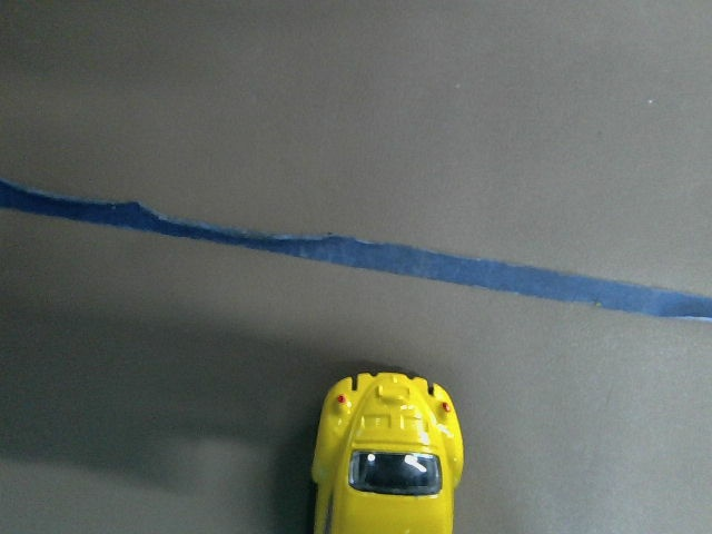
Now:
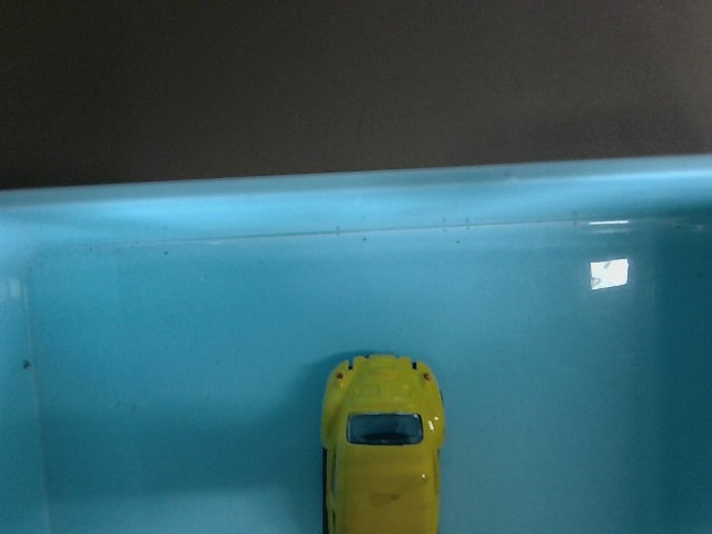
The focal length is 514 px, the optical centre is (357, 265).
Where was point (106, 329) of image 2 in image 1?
out of view
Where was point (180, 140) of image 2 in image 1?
out of view
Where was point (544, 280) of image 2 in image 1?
out of view
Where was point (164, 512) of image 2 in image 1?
out of view
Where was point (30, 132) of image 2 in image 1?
out of view
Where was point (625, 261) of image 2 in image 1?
out of view
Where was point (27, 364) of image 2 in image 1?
out of view
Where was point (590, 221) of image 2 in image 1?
out of view
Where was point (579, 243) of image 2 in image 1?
out of view
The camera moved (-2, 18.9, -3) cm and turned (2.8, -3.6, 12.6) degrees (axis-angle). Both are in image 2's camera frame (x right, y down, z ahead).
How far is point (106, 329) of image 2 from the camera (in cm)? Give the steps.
Match in image 1: out of view, so can't triangulate
Depth ≈ 20.9 cm
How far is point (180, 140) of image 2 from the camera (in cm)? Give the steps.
Match in image 1: out of view, so can't triangulate
Depth ≈ 20.6 cm
